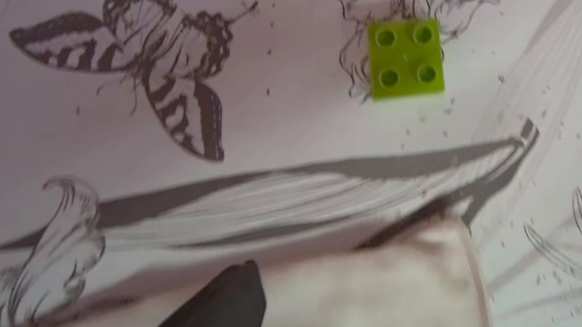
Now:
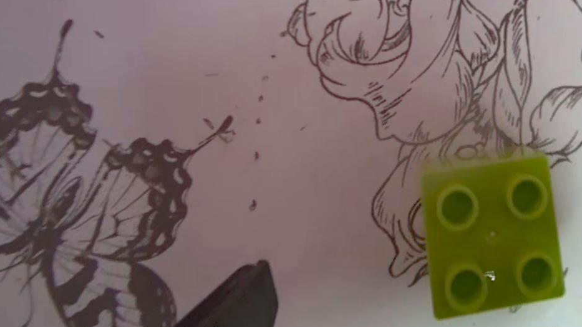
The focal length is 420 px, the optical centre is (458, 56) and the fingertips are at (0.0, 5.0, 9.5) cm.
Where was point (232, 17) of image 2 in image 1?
out of view
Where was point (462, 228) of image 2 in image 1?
[388, 48]
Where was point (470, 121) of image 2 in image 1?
[399, 12]
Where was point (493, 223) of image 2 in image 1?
[405, 48]
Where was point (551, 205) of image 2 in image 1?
[438, 44]
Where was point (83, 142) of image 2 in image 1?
[169, 11]
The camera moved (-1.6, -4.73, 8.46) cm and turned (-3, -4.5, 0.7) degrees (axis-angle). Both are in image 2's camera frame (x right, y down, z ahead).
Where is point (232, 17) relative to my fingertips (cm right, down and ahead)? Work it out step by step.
Same point in image 1: out of view, so can't triangulate
Depth by eye: about 11.3 cm
Right of the camera = (x - centre x) * depth / focal length = (232 - 458) * 11.3 / 420 = -6.1 cm
Down from the camera = (y - centre y) * depth / focal length = (17 - 56) * 11.3 / 420 = -1.0 cm
Offset = (right, down, depth) - fingertips = (-6.1, -1.0, 11.3) - (0.0, 5.0, 9.5) = (-6.1, -6.0, 1.8) cm
Between the fingers? no
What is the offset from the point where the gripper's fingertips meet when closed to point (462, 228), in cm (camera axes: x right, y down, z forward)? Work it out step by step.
Same point in image 1: (388, 48)
Lens distortion: small
Without the rotation = (388, 48) rotated by (3, 4.5, -0.7) degrees = (421, 27)
Parallax in y = 27 - 228 = -201 px
Pixels from centre = 27 - 56 = -29 px
Depth = (focal length * move down - pixels from centre * move ahead) / parallax = (420 * (-4.73) - (-29) * 8.46) / (-201) = (-1986.6 - (-245.34)) / (-201) = -1741.26 / (-201) = 8.7 cm
Right of the camera: about 0.1 cm
Down from the camera: about 3.3 cm
Offset = (right, down, depth) - fingertips = (0.1, 3.3, 8.7) - (0.0, 5.0, 9.5) = (0.1, -1.7, -0.8) cm
Between the fingers? no
